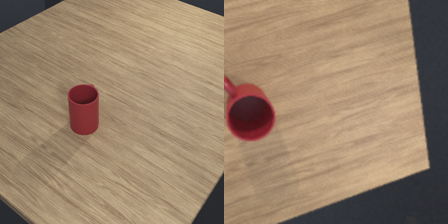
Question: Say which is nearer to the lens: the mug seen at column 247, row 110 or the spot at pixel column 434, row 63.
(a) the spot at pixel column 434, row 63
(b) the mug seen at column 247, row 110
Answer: (b) the mug seen at column 247, row 110

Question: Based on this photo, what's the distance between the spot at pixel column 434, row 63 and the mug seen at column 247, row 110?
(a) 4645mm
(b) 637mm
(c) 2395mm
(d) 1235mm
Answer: (d) 1235mm

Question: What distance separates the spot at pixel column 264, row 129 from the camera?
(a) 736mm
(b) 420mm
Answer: (b) 420mm

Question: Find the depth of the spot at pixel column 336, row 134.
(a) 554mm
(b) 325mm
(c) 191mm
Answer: (a) 554mm

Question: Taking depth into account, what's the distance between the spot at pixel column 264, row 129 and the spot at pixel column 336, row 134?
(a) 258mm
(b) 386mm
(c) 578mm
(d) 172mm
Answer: (d) 172mm

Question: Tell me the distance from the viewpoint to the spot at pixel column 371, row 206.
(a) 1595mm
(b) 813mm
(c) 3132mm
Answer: (a) 1595mm

